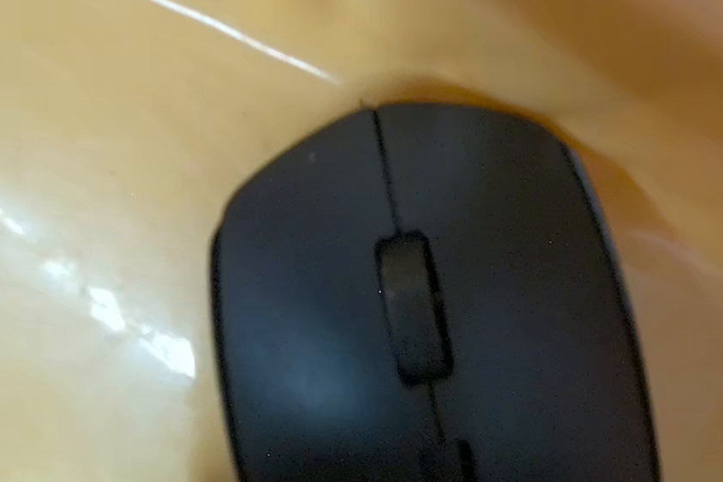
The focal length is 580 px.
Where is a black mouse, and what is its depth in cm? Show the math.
Pixel: (434, 388)
Opposite edges: (238, 473), (645, 384)
Size in pixels = √((645 − 238)² + (473 − 384)²) = 417 px
Actual size ≈ 5.9 cm
Depth = focal length × actual size ÷ size in pixels = 580 × 5.9 ÷ 417 = 8.2 cm
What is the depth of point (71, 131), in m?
0.090
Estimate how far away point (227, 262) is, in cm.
8.3
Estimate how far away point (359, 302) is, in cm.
8.0
